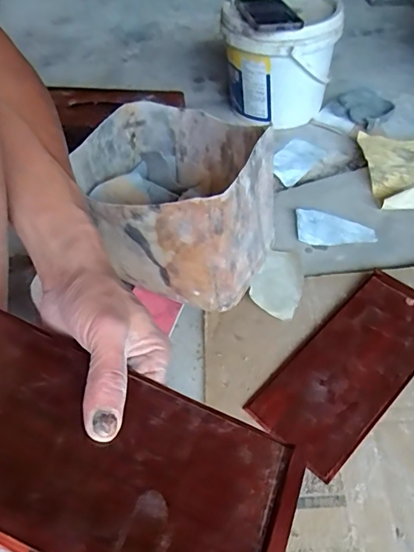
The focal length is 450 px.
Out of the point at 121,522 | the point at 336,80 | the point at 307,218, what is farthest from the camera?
the point at 336,80

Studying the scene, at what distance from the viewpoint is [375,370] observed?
503mm

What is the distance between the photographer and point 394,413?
47.8 cm

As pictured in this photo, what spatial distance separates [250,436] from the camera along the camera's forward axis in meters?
0.28

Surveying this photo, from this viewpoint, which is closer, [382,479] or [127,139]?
[382,479]

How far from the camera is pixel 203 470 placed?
10.43 inches

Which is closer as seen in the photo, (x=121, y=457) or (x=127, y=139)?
(x=121, y=457)

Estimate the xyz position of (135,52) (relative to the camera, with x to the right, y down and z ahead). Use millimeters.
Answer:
(-167, -520, 1056)

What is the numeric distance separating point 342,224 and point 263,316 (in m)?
0.20

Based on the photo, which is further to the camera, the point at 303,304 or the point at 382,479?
the point at 303,304

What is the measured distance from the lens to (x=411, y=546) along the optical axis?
40.9 centimetres

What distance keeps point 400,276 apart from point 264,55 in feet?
1.34

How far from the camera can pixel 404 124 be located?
2.700ft

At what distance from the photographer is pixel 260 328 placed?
1.849ft

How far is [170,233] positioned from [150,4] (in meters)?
1.08

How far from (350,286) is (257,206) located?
16.9cm

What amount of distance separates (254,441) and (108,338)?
4.34 inches

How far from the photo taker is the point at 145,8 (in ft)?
4.05

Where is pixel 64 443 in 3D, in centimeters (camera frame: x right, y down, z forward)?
(-8.1, 9.5, 26.0)

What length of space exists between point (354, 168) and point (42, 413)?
660 millimetres

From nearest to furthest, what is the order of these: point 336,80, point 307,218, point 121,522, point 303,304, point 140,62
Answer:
point 121,522, point 303,304, point 307,218, point 336,80, point 140,62

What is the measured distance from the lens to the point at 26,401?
0.27 m

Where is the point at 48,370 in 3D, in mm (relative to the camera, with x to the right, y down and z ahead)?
(-99, 59, 287)
